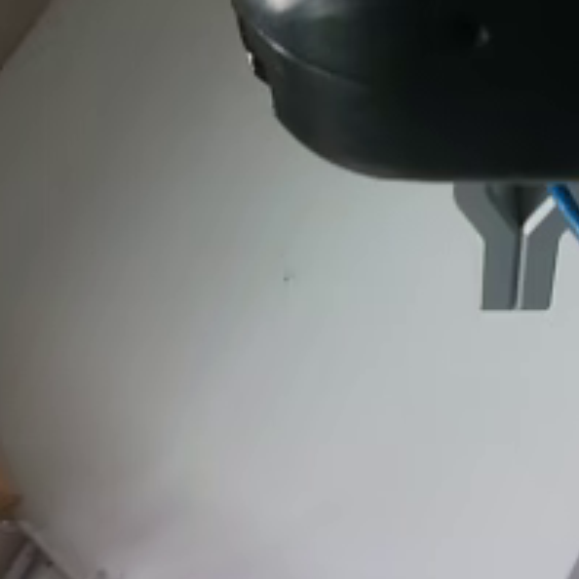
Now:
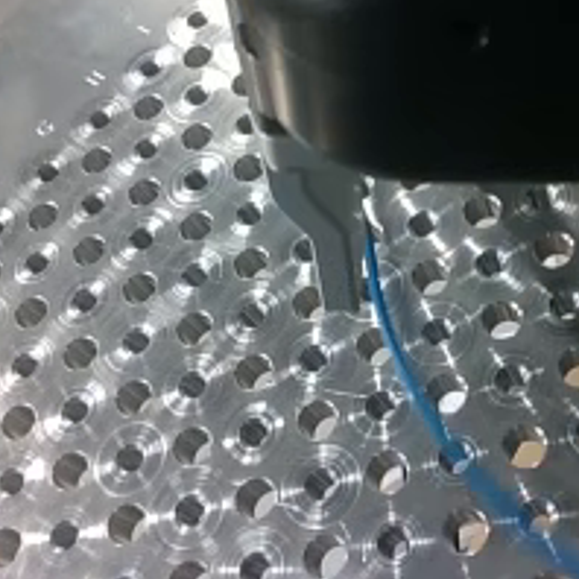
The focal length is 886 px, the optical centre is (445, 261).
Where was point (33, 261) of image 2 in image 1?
out of view
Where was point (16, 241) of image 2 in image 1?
out of view
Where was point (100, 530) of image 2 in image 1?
out of view
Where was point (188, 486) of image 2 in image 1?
out of view
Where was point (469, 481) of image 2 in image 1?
out of view
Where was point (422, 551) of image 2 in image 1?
out of view
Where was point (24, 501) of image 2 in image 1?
out of view
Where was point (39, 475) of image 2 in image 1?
out of view
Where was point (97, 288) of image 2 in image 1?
out of view
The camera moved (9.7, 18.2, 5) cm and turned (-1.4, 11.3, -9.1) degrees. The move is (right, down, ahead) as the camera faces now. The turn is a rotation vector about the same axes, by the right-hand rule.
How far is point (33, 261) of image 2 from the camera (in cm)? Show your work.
Same point in image 1: out of view, so can't triangulate
Estimated depth ~ 22.6 cm
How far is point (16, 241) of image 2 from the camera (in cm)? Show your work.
Same point in image 1: out of view, so can't triangulate
Estimated depth ~ 23.1 cm
